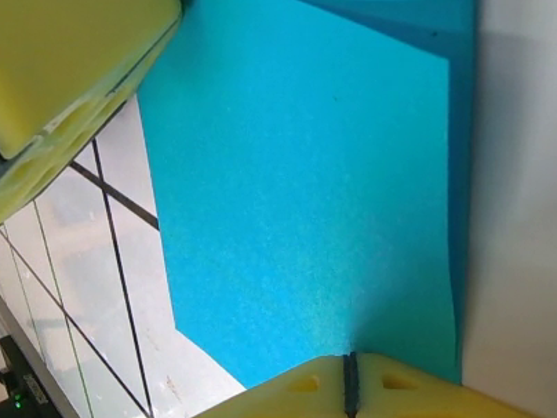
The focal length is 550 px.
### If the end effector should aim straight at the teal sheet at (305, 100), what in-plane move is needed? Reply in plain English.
Aiming the tool tip at the teal sheet without moving forward requires 0.8 centimeters left and 4.7 centimeters up.

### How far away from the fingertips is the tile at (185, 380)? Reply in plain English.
From the fingertips, the distance to the tile at (185, 380) comes to 9.4 centimeters.

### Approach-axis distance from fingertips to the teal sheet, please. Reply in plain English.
Along where the gripper points, the separation between its tips and the teal sheet is 1.0 centimeters.

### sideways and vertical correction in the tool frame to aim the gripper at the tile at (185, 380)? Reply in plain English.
The sideways and vertical offset from the gripper's axis to the tile at (185, 380) is 5.1 centimeters left and 5.6 centimeters down.

